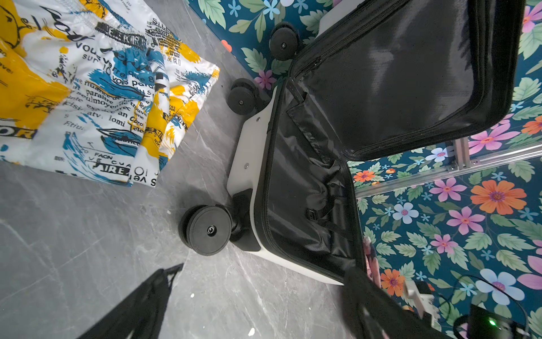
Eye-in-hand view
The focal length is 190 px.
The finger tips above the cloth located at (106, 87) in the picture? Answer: no
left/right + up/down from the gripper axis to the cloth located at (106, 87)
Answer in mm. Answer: left by 179 millimetres, then up by 71 millimetres
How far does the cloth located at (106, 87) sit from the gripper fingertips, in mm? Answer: 265 millimetres
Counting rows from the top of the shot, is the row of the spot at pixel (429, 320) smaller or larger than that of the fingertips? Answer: larger
